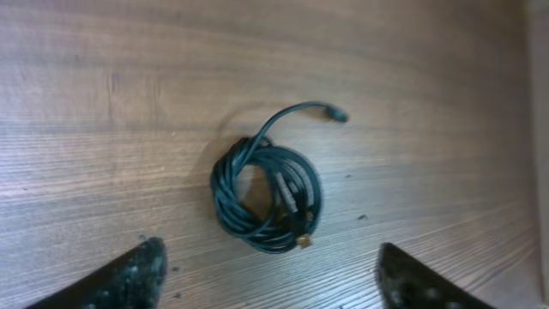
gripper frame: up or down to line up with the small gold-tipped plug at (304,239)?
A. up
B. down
B.
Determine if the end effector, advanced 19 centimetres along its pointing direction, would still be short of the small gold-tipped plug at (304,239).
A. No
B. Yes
A.
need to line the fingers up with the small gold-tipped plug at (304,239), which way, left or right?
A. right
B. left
A.
